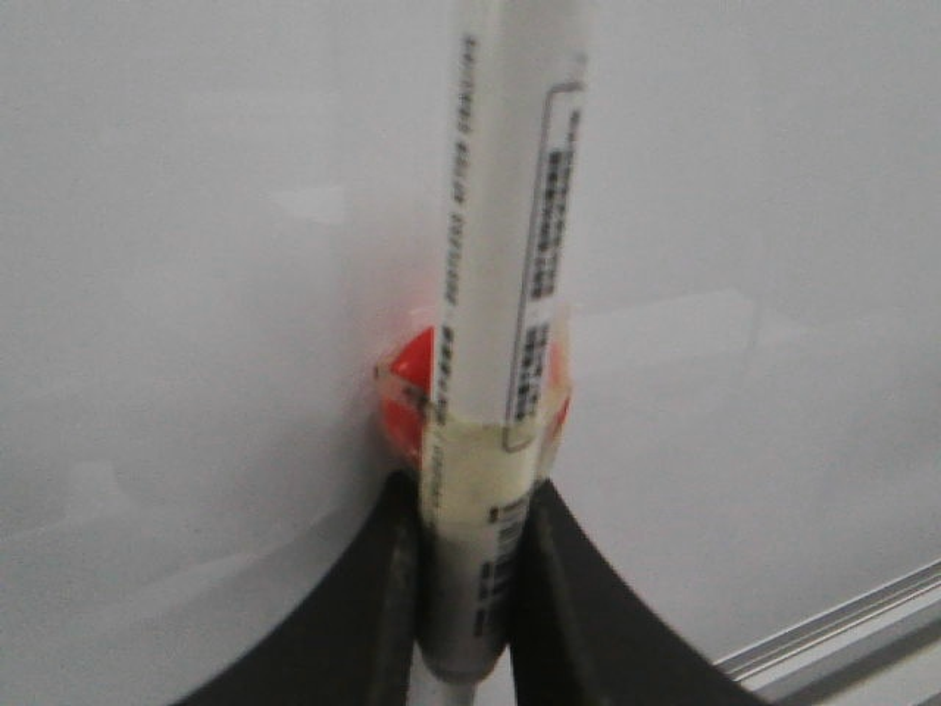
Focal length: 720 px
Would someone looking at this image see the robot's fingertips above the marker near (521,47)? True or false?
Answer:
False
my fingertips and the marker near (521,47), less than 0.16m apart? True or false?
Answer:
True
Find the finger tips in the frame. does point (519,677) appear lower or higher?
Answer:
Lower
